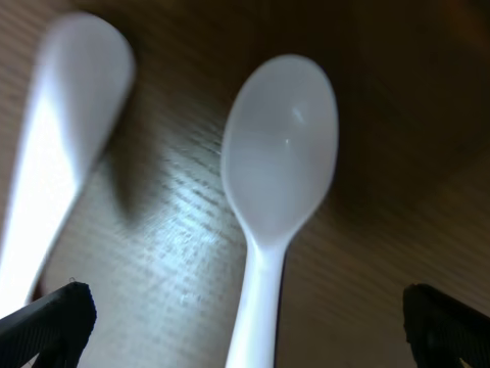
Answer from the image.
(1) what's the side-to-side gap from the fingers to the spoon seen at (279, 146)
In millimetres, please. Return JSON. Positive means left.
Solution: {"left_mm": -11}
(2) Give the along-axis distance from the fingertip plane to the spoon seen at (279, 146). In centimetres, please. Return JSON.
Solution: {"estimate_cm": 2.0}
